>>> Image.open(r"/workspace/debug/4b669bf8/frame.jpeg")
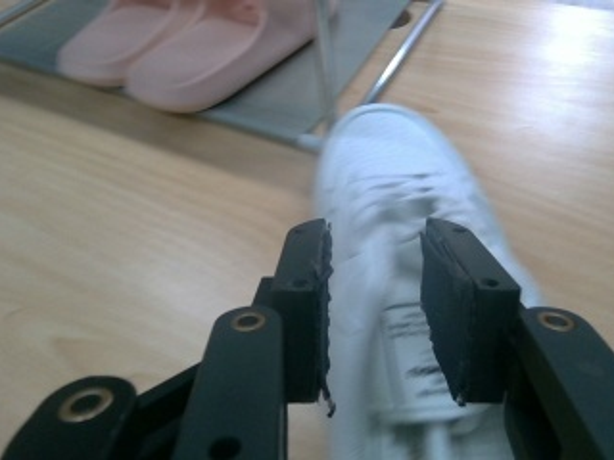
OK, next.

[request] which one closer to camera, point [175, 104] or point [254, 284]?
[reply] point [254, 284]
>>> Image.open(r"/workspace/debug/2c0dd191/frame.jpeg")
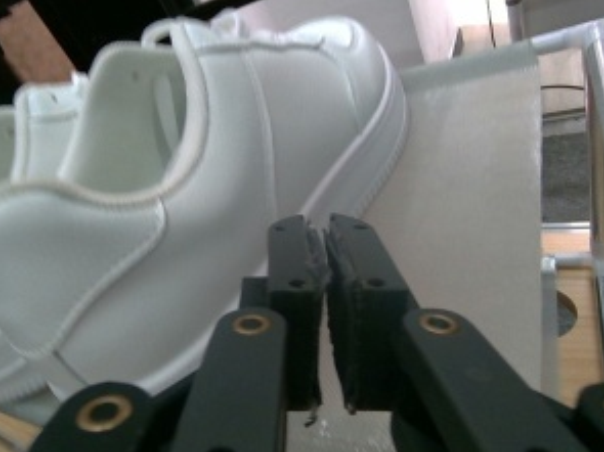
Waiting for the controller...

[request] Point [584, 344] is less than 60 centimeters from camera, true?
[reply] Yes.
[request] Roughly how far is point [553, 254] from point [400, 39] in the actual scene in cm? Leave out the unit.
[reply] 133.4
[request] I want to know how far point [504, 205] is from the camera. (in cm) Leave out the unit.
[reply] 18.3
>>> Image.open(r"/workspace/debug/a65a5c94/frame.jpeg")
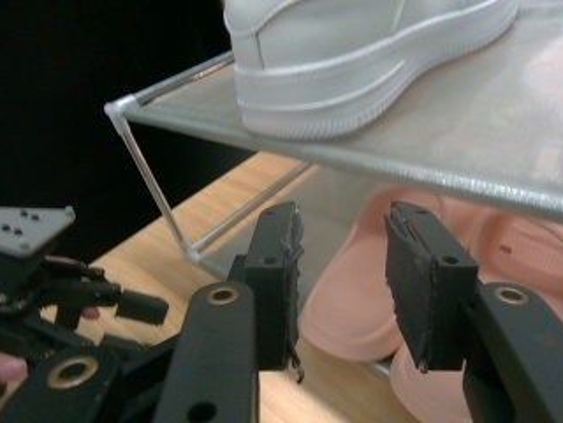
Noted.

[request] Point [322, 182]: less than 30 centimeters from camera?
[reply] No.
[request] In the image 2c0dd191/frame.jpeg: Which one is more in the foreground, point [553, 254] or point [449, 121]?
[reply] point [449, 121]
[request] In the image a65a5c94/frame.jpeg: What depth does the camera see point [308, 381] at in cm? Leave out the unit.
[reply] 29.8
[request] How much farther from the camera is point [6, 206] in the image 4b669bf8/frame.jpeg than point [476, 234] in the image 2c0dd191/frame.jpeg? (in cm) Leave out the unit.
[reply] 15.9
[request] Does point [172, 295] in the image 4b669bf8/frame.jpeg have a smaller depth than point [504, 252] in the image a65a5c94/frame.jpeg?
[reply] Yes.
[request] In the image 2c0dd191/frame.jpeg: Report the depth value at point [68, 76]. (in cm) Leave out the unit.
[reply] 132.4
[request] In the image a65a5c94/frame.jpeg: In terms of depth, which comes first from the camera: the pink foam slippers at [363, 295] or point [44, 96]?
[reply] pink foam slippers at [363, 295]
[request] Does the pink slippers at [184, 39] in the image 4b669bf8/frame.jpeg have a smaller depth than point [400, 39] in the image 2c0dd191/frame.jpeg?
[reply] Yes.
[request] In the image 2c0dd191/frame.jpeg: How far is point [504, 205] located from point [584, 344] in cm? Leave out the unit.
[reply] 19.2
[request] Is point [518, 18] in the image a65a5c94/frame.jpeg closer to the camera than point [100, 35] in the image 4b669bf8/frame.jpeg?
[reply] Yes.
